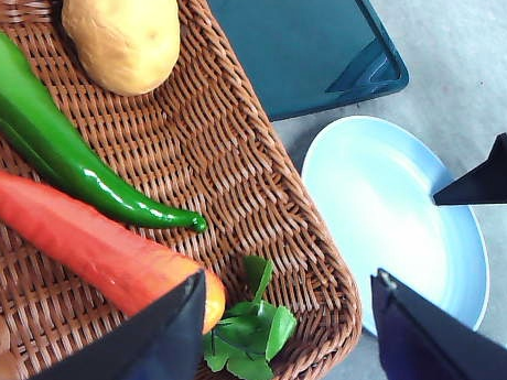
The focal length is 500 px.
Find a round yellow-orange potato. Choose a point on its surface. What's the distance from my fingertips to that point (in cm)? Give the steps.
Where the fingertips would meet: at (294, 305), depth: about 12.3 cm
Round yellow-orange potato: at (119, 9), depth: about 27.7 cm
Ahead = object depth - fingertip depth = 27.7 - 12.3 = 15.4 cm
Right of the fingertips: about -9.5 cm
Down from the fingertips: about -12.7 cm
Total distance = sqrt(ahead^2 + right^2 + down^2) = sqrt(15.4^2 + (-9.5)^2 + (-12.7)^2) = 22.1 cm
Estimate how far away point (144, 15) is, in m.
0.287
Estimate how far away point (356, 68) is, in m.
0.498
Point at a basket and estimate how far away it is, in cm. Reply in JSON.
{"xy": [195, 141], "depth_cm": 33.1}
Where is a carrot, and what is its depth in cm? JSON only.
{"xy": [133, 270], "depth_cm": 24.4}
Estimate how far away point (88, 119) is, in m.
0.308
